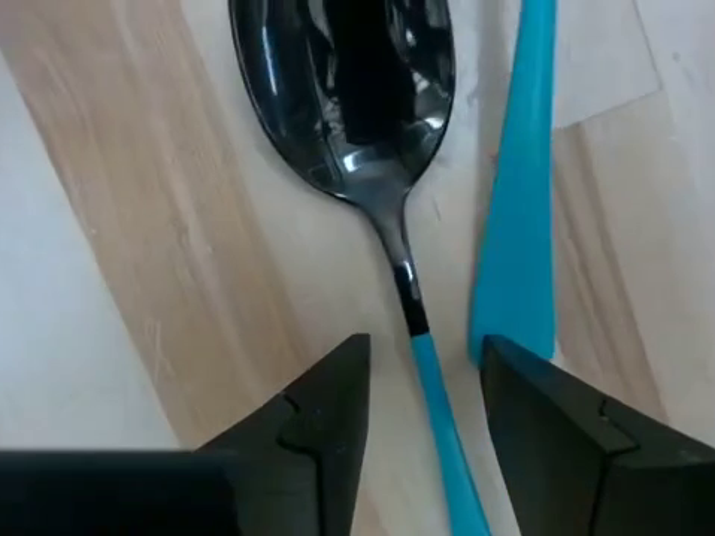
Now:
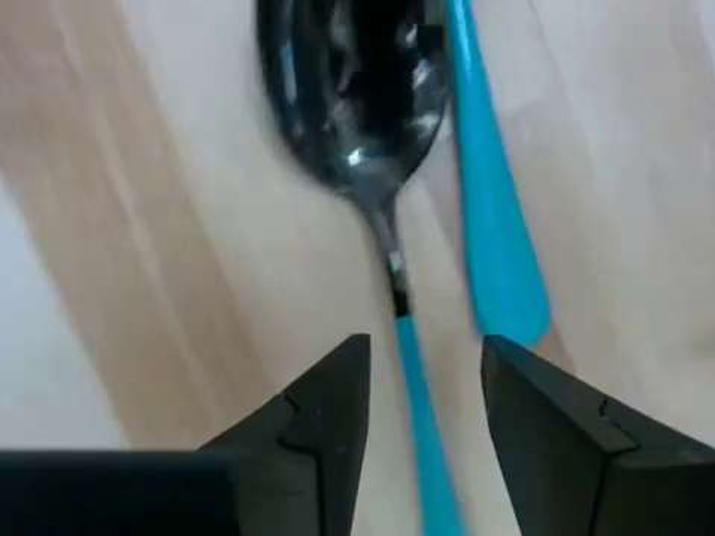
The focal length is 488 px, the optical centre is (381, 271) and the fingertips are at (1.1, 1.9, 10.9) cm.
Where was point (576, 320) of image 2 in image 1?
[664, 342]
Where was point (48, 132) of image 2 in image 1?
[103, 131]
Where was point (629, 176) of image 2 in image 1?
out of view
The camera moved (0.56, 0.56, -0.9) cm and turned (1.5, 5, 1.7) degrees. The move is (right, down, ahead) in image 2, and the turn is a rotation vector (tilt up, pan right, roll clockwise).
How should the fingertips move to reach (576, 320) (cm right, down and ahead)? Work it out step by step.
Match in image 1: (664, 342)
Lens distortion: small
Corrected for the turn = (664, 342) rotated by (-1.5, -5, -1.7) degrees = (613, 344)
Parallax in x = 613 - 576 = 37 px
Pixels from centre = 613 - 381 = 232 px
Depth = (focal length * move right - pixels from centre * move ahead) / parallax = (488 * 0.56 - 232 * (-0.9)) / 37 = (273.28 - (-208.8)) / 37 = 482.08 / 37 = 13.0 cm
Right of the camera = (x - centre x) * depth / focal length = (576 - 381) * 13.0 / 488 = 5.2 cm
Down from the camera = (y - centre y) * depth / focal length = (320 - 271) * 13.0 / 488 = 1.3 cm
Offset = (right, down, depth) - fingertips = (5.2, 1.3, 13.0) - (1.1, 1.9, 10.9) = (4.1, -0.6, 2.1) cm
Between the fingers? no
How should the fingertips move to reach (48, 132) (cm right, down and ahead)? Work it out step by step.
Match in image 1: (103, 131)
Lens distortion: small
Corrected for the turn = (103, 131) rotated by (-1.5, -5, -1.7) degrees = (42, 147)
Parallax in y = 147 - 132 = 15 px
Pixels from centre = 147 - 271 = -124 px
Depth = (focal length * move down - pixels from centre * move ahead) / parallax = (488 * 0.56 - (-124) * (-0.9)) / 15 = (273.28 - 111.6) / 15 = 161.68 / 15 = 10.8 cm
Right of the camera = (x - centre x) * depth / focal length = (48 - 381) * 10.8 / 488 = -7.4 cm
Down from the camera = (y - centre y) * depth / focal length = (132 - 271) * 10.8 / 488 = -3.1 cm
Offset = (right, down, depth) - fingertips = (-7.4, -3.1, 10.8) - (1.1, 1.9, 10.9) = (-8.5, -5.0, -0.1) cm
Between the fingers? no
